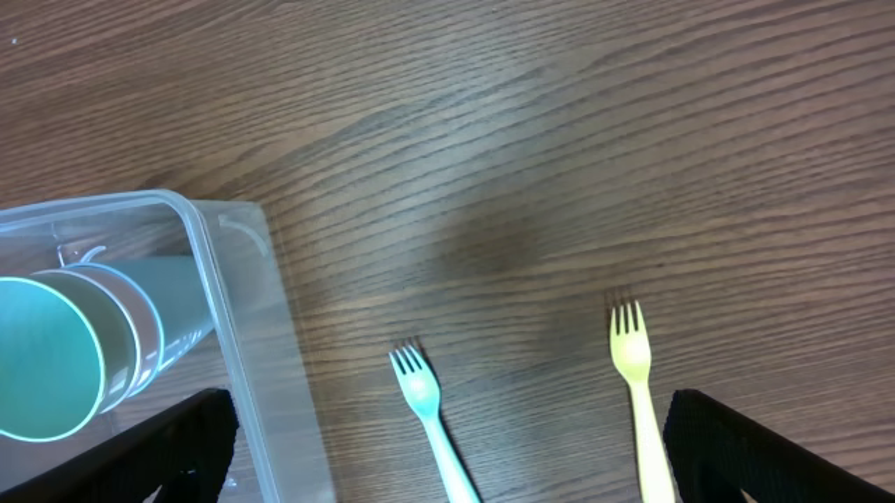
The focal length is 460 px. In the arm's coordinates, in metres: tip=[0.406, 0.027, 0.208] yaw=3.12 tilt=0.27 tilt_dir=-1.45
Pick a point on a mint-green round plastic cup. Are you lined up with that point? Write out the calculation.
Mint-green round plastic cup: at (51, 351)
Where the gripper would land: (458, 252)
Offset right in the picture ≈ -0.189 m
Offset up in the picture ≈ -0.031 m
Picture right, in the arm's axes = (cos(yaw), sin(yaw)) = (cos(3.12), sin(3.12)) = (-1.000, 0.022)
Picture up, in the arm's axes = (-sin(yaw), cos(yaw)) = (-0.022, -1.000)
Move = offset right × picture right + offset up × picture up = -0.189 × (-1.000, 0.022) + (-0.031) × (-0.022, -1.000) = (0.190, 0.027) m
Goal = tip + move = (0.406, 0.027) + (0.190, 0.027) = (0.596, 0.054) m
Distance to move = √(0.190² + 0.027²) = 0.192 m
Lined up (within 0.02 m)? 0.192 ≥ 0.02, so no
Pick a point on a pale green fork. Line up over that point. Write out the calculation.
Pale green fork: at (629, 341)
Where the gripper would land: (458, 252)
Offset right in the picture ≈ 0.115 m
Offset up in the picture ≈ -0.059 m
Picture right, in the arm's axes = (cos(yaw), sin(yaw)) = (cos(3.12), sin(3.12)) = (-1.000, 0.022)
Picture up, in the arm's axes = (-sin(yaw), cos(yaw)) = (-0.022, -1.000)
Move = offset right × picture right + offset up × picture up = 0.115 × (-1.000, 0.022) + (-0.059) × (-0.022, -1.000) = (-0.114, 0.062) m
Goal = tip + move = (0.406, 0.027) + (-0.114, 0.062) = (0.292, 0.089) m
Distance to move = √((-0.114)² + 0.062²) = 0.130 m
Lined up before moving (within 0.02 m)? 0.130 ≥ 0.02, so no
